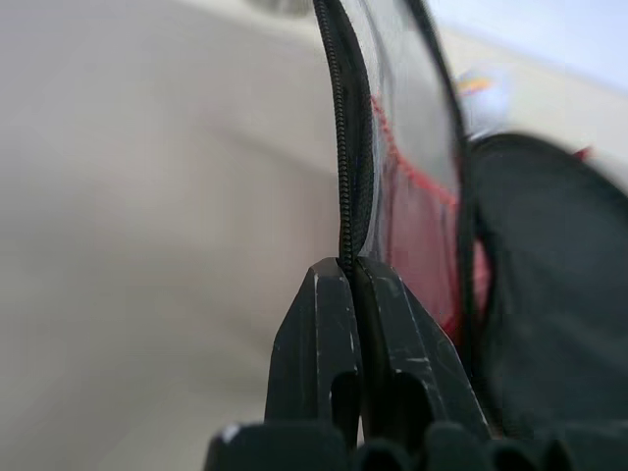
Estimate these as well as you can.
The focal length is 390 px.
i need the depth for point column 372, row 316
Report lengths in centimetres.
7.1
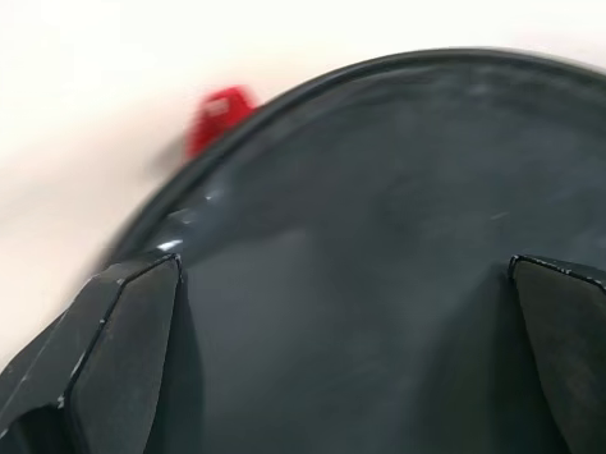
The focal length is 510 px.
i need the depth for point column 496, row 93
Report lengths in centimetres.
13.0
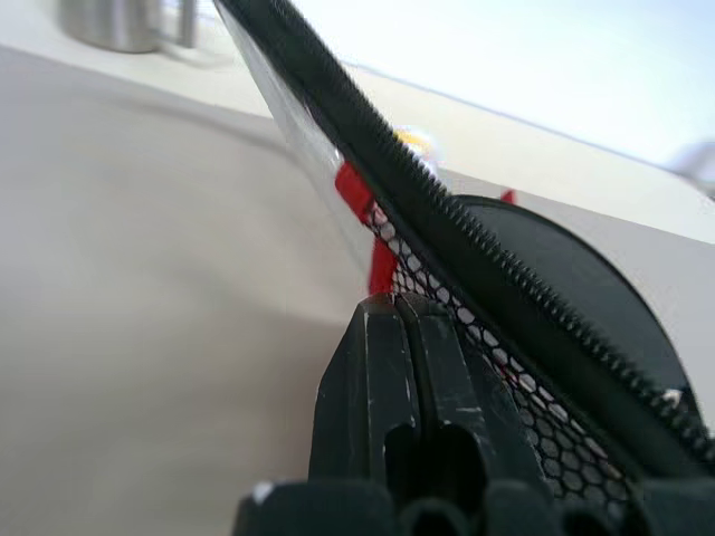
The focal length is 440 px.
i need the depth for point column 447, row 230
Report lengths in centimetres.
7.4
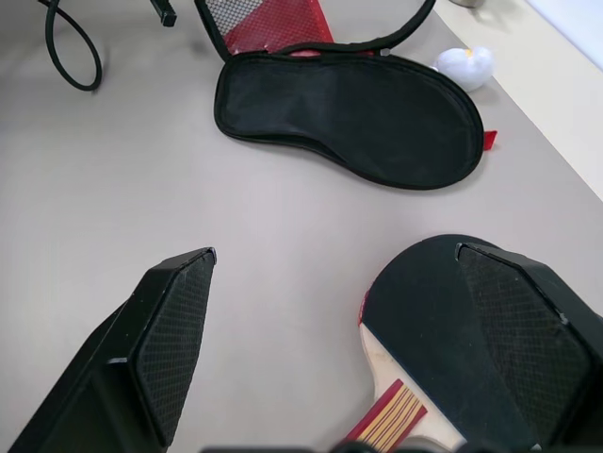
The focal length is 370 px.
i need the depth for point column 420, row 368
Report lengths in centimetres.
25.0
